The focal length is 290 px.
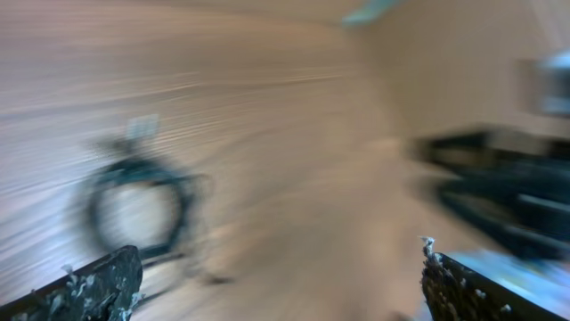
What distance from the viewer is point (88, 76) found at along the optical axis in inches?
14.19

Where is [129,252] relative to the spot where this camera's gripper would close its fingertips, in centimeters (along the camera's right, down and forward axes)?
(-4.7, -0.5, -0.7)

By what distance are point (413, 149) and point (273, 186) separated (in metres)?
0.576

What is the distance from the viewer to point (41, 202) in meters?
0.296

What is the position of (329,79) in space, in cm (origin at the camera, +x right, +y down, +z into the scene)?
(10.4, -19.7, 70.3)

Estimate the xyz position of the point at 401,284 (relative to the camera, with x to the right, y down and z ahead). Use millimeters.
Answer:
(261, 281, 652)

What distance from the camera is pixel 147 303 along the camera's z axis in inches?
12.98

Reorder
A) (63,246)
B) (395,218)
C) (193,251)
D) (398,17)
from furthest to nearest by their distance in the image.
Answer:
(398,17) > (395,218) > (193,251) > (63,246)

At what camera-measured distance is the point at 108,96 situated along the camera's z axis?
36.9 cm

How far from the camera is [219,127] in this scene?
46.2 cm

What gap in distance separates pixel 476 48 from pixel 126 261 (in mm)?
932

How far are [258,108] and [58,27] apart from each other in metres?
0.298

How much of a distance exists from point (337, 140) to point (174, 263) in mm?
428

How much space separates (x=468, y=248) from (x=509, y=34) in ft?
2.119

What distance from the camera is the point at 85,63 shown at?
14.27 inches

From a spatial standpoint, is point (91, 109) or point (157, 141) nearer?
point (91, 109)

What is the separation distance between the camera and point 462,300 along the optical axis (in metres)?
0.075

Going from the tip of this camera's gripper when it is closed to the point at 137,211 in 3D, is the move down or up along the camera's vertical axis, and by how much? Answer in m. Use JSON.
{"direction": "down", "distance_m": 0.028}

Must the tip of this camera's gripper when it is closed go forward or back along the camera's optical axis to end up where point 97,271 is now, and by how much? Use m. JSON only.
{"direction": "back", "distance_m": 0.022}

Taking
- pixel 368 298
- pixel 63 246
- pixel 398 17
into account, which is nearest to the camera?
pixel 63 246

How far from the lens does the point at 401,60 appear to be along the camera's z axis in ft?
2.936

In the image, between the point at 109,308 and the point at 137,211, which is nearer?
the point at 109,308

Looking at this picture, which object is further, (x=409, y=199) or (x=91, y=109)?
(x=409, y=199)

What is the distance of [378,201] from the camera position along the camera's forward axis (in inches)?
27.11

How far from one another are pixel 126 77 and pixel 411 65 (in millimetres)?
793

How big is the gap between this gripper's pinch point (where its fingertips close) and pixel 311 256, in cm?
43.5

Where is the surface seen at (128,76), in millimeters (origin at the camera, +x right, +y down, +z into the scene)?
(-215, -116, 393)
